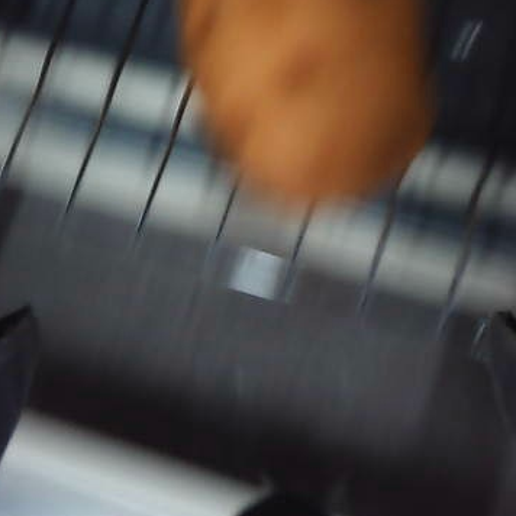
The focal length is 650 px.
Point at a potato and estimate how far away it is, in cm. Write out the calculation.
Location: (306, 71)
Edges: (184, 67), (425, 43)
Apparent size = sqrt((425 - 184)**2 + (67 - 43)**2) = 242 px
Real size ~ 6.0 cm
Distance from the camera = focal length * real size / apparent size = 650 * 6.0 / 242 = 16.1 cm
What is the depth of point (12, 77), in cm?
25.7
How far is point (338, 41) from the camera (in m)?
0.146
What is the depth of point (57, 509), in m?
0.251
